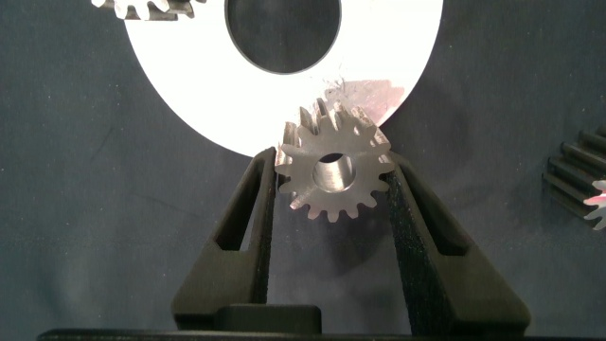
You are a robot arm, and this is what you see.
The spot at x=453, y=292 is 11 centimeters above the work surface.
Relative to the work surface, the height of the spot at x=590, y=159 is 2 centimeters.
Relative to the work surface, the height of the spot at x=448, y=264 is 10 centimeters.
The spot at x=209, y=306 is 11 centimeters above the work surface.
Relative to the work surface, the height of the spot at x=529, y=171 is 0 centimeters.
